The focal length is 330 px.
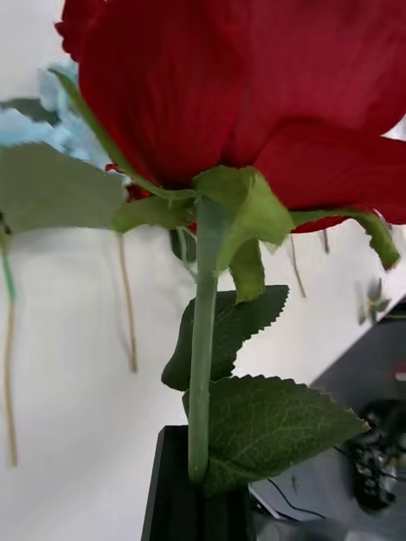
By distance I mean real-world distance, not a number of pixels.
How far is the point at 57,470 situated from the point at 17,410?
7.2 cm

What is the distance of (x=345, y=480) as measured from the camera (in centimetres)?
209.1

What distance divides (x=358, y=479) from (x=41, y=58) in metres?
2.671

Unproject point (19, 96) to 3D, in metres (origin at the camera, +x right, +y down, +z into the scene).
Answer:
(-0.159, -0.153, 0.288)

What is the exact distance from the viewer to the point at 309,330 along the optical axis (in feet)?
1.858

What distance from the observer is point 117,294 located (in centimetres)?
34.3

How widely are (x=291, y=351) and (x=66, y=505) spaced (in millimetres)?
364

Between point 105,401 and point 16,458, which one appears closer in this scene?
point 16,458

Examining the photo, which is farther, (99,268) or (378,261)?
(378,261)

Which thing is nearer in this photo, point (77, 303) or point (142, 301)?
point (77, 303)

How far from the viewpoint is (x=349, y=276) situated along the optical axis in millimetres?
659

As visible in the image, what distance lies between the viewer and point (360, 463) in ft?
6.775

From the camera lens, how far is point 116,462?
0.338m

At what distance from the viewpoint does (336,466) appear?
2026 millimetres

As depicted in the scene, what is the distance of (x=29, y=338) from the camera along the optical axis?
289 millimetres

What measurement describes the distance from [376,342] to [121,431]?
8.245 feet

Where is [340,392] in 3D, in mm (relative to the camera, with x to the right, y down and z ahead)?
(881, 773, 2084)
